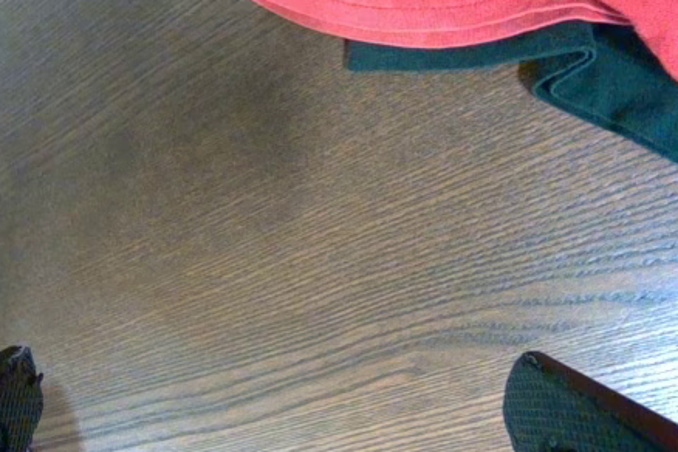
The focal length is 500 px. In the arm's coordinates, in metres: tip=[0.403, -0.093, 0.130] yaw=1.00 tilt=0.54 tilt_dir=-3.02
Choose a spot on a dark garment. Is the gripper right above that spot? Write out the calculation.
Dark garment: at (602, 78)
Where the gripper would land: (384, 265)
Offset right in the picture ≈ 0.080 m
Offset up in the picture ≈ 0.076 m
Picture right, in the arm's axes = (cos(yaw), sin(yaw)) = (cos(1.00), sin(1.00)) = (0.540, 0.841)
Picture up, in the arm's axes = (-sin(yaw), cos(yaw)) = (-0.841, 0.540)
Move = offset right × picture right + offset up × picture up = 0.080 × (0.540, 0.841) + 0.076 × (-0.841, 0.540) = (-0.021, 0.108) m
Goal = tip + move = (0.403, -0.093) + (-0.021, 0.108) = (0.382, 0.015) m
Length of the move = √((-0.021)² + 0.108²) = 0.110 m
Lined up (within 0.02 m)? 0.110 ≥ 0.02, so no
